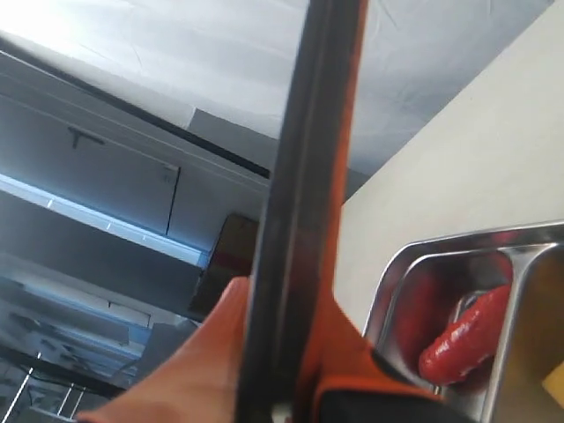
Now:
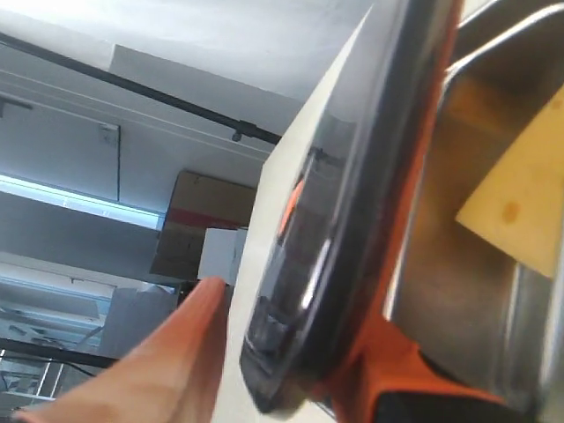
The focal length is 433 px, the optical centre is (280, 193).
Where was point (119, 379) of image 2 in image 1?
on the gripper
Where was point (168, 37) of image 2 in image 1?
[248, 109]
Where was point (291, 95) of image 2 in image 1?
[355, 169]
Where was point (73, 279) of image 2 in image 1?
[110, 303]
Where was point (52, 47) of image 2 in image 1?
[142, 104]
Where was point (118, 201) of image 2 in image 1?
[166, 234]
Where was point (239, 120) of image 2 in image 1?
hidden
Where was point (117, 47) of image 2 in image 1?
[197, 111]
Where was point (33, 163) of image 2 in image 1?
[95, 192]
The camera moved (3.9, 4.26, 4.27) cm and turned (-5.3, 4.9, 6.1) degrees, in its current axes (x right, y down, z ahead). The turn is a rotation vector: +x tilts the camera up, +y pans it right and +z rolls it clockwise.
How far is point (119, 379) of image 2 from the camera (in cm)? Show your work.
In image 1: it moves with the camera, so can't triangulate
Estimated depth ~ 6.9 cm
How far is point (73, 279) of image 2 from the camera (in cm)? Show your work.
In image 1: (110, 303)
Lens distortion: small
Corrected for the turn = (110, 303) rotated by (5.3, -4.9, -6.1) degrees = (81, 284)
Shift in x = 81 - 73 = 8 px, too small to triangulate
Estimated depth ~ 423.3 cm
